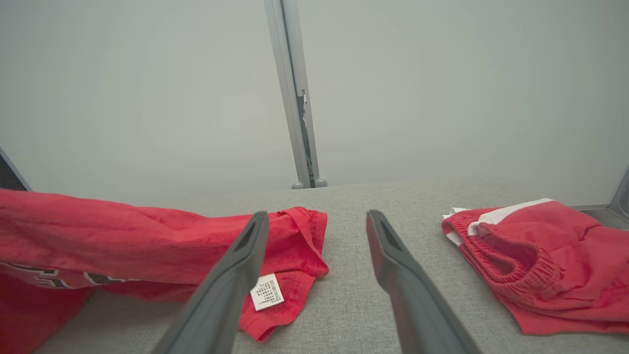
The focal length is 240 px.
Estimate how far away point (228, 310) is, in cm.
6.4
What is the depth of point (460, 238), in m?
0.259
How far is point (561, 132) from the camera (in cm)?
62.4
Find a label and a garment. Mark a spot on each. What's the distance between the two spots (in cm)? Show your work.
Label: pixel (267, 296), depth ≈ 21.3 cm
Garment: pixel (549, 258), depth ≈ 17.5 cm
Offset in the image plane ≈ 22.2 cm
Depth offset = 21.3 − 17.5 = 3.8 cm
Distance = √(offset in the image plane² + depth offset²) = √(22.2² + 3.8²) = 22.5 cm
